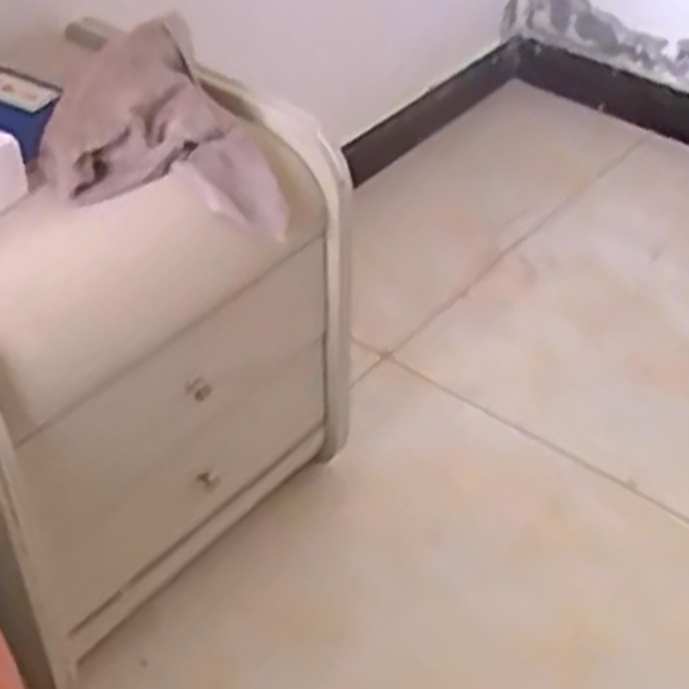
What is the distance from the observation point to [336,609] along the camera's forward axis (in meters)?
1.105

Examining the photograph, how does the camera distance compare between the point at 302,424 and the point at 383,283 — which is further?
the point at 383,283

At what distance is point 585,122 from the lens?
1.964 meters

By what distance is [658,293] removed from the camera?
1.563 metres

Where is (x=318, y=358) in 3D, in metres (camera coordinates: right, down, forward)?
(-0.027, 0.015, 1.154)

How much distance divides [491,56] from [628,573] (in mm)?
1167

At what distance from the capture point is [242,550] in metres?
1.187

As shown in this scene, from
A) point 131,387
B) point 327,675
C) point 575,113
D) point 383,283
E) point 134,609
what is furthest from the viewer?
point 575,113

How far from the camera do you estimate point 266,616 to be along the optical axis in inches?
44.59

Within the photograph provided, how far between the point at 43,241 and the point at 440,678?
54.5 centimetres

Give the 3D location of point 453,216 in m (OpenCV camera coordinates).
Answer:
(0.169, -0.198, 1.648)

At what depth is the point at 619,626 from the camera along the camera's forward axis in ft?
3.916

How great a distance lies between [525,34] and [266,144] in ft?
4.151

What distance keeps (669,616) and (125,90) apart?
2.611ft

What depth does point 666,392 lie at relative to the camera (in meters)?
1.345

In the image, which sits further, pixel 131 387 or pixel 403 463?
pixel 403 463

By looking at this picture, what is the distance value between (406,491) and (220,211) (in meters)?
0.486

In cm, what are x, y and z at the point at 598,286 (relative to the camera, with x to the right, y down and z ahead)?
(40.0, -9.1, 166.7)

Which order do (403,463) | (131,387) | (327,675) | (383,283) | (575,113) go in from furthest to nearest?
(575,113), (383,283), (403,463), (327,675), (131,387)

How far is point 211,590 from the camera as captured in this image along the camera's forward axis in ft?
3.808

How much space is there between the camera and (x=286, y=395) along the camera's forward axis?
3.737 ft

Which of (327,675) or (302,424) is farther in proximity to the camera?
(302,424)

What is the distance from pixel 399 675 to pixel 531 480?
36.2 cm
